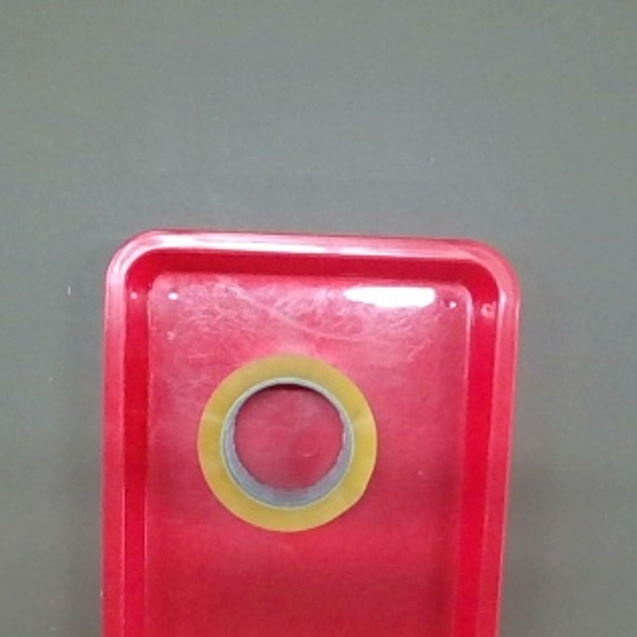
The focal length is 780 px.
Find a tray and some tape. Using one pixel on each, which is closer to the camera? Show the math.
Tray: at (153, 619), depth ≈ 54.9 cm
Tape: at (216, 451), depth ≈ 48.4 cm
Compare the depths: 48.4 < 54.9
Answer: tape
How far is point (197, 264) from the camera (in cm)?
50.9
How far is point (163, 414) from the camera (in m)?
0.533
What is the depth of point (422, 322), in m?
0.524
